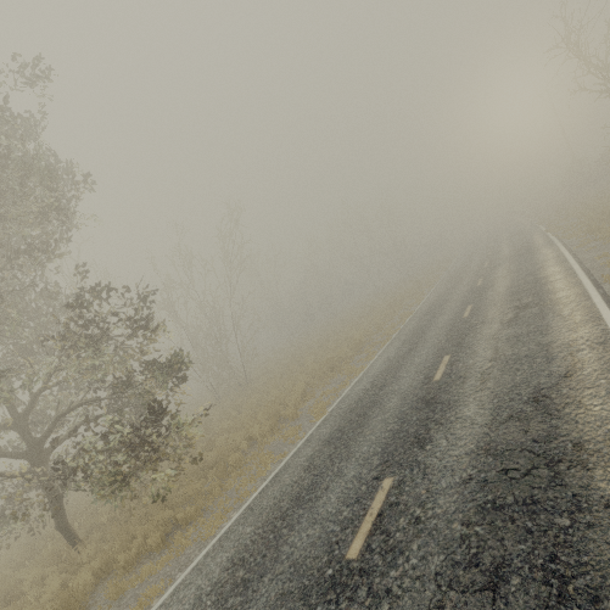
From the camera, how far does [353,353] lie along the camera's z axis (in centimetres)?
1940

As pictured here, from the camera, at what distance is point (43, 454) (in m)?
10.5

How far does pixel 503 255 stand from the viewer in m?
26.3

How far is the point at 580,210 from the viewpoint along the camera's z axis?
29866 millimetres

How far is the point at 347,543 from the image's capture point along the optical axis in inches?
207

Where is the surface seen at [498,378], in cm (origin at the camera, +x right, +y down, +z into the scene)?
(404, 159, 840)

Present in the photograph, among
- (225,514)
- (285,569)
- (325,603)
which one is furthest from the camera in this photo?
(225,514)

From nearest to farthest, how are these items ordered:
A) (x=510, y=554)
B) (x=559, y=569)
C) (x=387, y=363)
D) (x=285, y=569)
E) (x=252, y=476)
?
(x=559, y=569)
(x=510, y=554)
(x=285, y=569)
(x=252, y=476)
(x=387, y=363)

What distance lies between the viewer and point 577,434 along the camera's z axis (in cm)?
553

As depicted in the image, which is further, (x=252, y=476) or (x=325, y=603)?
(x=252, y=476)

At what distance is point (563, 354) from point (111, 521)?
13254 mm

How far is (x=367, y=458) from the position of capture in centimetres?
752

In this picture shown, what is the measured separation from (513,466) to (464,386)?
3.45 m

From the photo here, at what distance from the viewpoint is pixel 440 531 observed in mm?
4741

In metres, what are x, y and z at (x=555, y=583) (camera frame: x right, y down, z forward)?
(2.29, 2.57, 3.53)

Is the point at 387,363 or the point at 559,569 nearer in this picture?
the point at 559,569

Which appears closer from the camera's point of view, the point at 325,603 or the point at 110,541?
the point at 325,603

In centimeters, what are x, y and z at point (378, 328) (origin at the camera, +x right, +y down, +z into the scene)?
(420, 149, 2314)

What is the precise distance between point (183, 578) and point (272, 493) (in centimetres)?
235

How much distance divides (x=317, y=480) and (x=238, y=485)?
3445mm

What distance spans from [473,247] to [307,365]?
3074 cm

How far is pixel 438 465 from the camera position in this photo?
6165 millimetres
